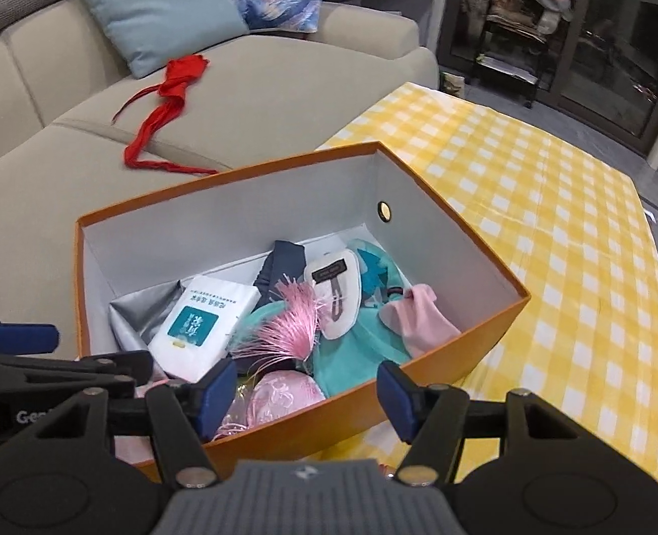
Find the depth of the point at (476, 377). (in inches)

About 12.9 inches

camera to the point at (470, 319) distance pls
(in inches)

About 12.5 inches

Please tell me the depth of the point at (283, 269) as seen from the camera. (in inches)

About 14.7 inches

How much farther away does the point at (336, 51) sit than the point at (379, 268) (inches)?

About 22.2 inches

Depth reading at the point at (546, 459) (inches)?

About 2.2 inches

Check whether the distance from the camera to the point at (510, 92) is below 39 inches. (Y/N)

N

